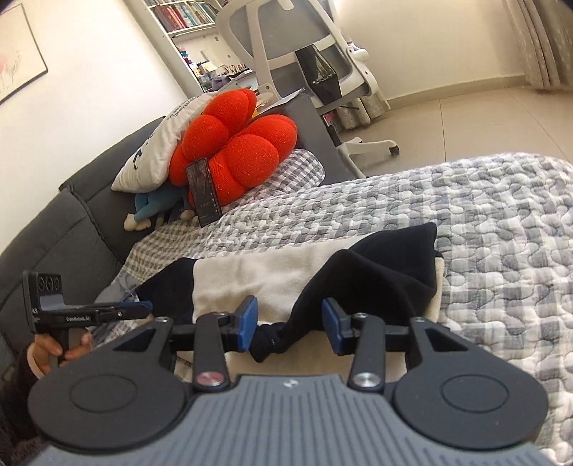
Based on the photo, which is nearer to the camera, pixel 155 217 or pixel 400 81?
pixel 155 217

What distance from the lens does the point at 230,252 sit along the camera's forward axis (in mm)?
453

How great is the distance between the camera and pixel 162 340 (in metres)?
0.074

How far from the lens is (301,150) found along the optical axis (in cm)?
81.1

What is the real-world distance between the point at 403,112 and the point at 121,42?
201.1 centimetres

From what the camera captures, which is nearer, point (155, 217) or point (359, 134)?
point (155, 217)

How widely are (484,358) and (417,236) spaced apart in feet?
0.509

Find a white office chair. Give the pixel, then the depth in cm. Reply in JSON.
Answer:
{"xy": [261, 44], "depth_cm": 83.8}

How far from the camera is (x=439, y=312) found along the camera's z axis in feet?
0.580

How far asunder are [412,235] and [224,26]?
1.049 metres

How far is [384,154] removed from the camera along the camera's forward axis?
1365 millimetres

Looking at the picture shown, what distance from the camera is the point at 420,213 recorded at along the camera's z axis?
0.272 meters

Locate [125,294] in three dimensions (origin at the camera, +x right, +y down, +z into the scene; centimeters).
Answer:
(-38.0, 13.2, 52.8)

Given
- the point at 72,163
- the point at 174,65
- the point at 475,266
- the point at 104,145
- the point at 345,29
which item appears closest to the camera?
the point at 475,266

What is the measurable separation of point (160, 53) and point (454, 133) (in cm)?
178.8

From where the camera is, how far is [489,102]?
4.017 ft

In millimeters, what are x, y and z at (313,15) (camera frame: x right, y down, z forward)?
(103, -900, 798)

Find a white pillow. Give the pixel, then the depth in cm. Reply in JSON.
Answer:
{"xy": [158, 143], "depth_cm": 67.9}

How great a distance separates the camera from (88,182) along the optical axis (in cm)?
82.5
